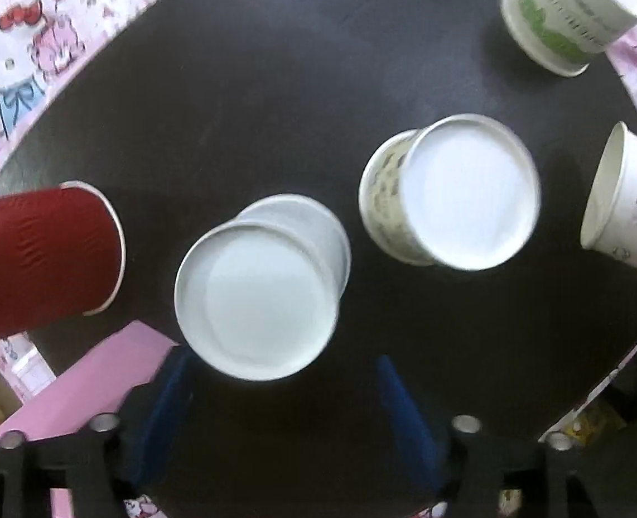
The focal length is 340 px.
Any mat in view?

Yes.

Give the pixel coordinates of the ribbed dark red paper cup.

(15,267)

